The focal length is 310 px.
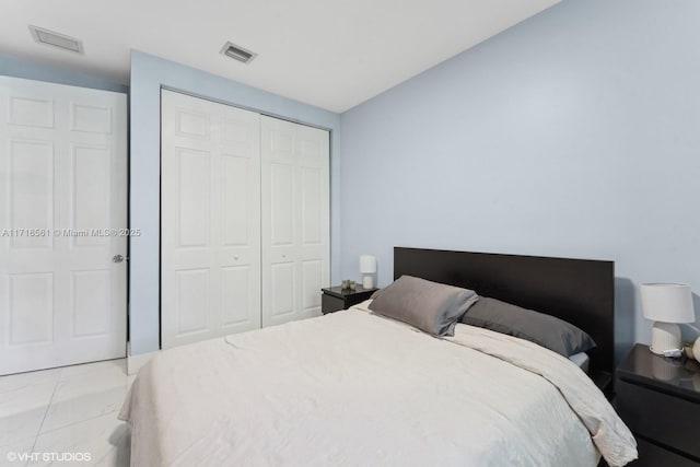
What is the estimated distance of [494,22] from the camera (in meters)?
2.12

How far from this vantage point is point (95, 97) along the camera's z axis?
2.74 metres

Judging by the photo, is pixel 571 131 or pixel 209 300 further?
pixel 209 300

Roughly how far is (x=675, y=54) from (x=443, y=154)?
1384 mm

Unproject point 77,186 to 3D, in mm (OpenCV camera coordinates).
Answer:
(-2395, -413, 2688)

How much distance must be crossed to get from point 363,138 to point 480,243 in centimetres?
179

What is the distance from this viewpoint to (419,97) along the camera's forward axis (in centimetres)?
281

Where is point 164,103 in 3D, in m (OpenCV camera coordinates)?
(-1.60, -1.12, 2.64)

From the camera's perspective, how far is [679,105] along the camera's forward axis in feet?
5.04

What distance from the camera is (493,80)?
228 centimetres

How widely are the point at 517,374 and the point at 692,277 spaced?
1054mm

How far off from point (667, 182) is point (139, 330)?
3677mm

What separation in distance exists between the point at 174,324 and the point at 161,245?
2.31 feet

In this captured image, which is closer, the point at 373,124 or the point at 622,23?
the point at 622,23

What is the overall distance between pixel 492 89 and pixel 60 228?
3.71 metres

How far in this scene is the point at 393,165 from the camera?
3072mm

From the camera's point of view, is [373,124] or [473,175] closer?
[473,175]

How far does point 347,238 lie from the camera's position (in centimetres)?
369

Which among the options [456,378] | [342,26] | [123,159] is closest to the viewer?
[456,378]

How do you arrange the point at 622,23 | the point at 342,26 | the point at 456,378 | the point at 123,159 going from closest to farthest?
the point at 456,378
the point at 622,23
the point at 342,26
the point at 123,159

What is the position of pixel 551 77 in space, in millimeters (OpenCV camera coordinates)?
(1306, -1012, 1981)

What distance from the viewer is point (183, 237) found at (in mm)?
2754

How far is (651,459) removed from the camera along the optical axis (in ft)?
4.18
